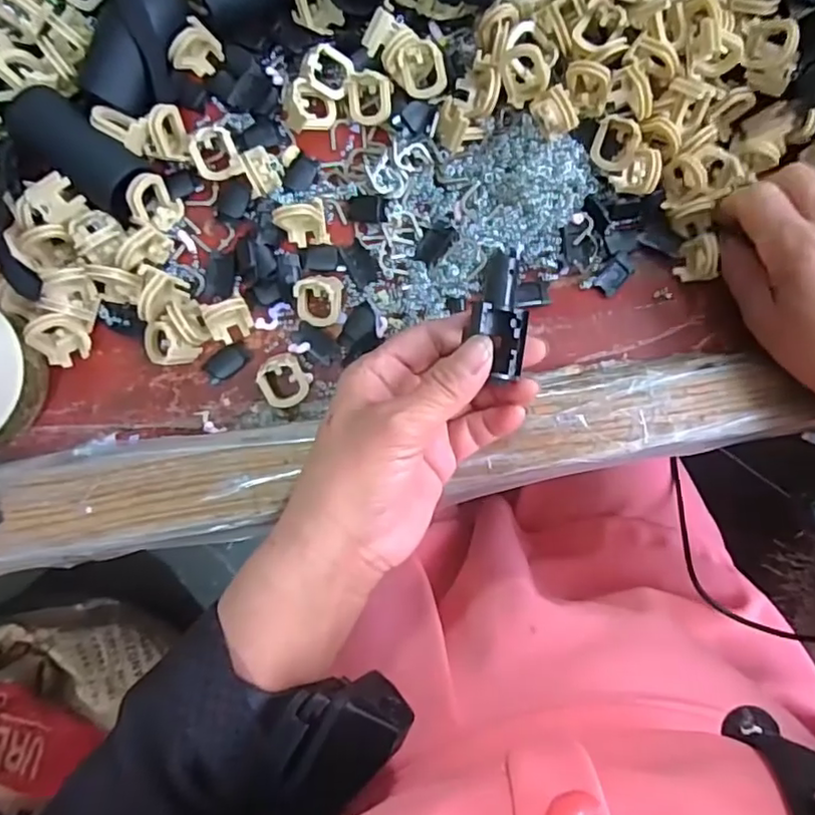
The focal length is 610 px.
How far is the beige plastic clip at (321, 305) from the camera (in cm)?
30.5
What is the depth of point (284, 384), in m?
0.292
